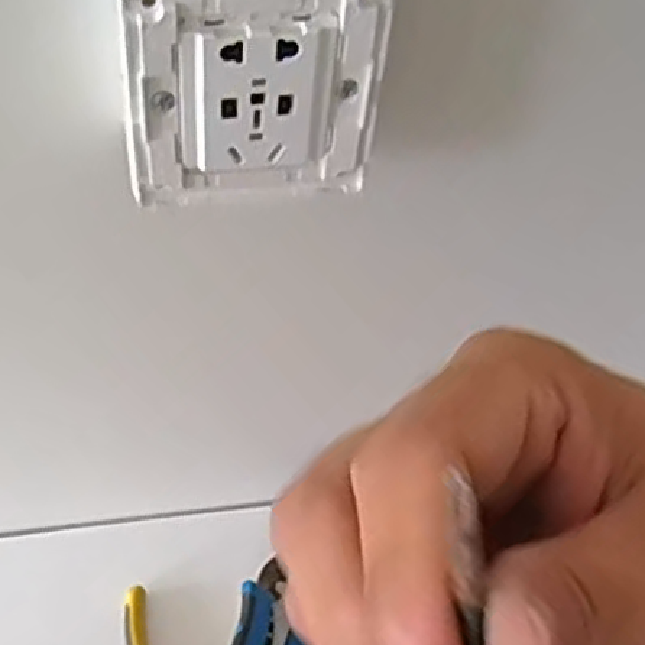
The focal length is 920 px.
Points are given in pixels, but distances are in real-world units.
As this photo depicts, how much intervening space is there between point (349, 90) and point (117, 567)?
1.229ft

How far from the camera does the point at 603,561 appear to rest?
6.47 inches

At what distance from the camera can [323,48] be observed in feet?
0.963

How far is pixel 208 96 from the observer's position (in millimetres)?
296

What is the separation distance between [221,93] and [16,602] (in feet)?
1.276

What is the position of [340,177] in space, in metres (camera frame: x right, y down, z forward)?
(0.006, -0.052, 0.335)

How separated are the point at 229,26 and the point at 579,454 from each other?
0.173 metres

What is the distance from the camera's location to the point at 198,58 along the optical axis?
11.23 inches

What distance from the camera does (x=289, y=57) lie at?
29.1 centimetres

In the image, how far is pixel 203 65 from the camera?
28.7 cm

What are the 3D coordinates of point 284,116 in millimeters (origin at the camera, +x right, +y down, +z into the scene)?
(-13, -68, 308)

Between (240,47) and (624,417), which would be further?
(240,47)

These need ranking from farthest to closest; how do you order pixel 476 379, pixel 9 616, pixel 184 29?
pixel 9 616 > pixel 184 29 > pixel 476 379

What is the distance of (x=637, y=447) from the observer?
185 mm

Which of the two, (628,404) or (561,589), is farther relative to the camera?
(628,404)

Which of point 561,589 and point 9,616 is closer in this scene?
point 561,589

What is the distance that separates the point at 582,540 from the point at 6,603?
47.2 centimetres

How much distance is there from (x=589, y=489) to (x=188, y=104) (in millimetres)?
182

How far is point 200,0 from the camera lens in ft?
0.900

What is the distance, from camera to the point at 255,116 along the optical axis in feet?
1.001

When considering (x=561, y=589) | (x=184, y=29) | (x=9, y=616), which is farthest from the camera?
(x=9, y=616)

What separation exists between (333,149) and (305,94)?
27mm

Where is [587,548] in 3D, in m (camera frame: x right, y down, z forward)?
(0.047, 0.041, 0.166)
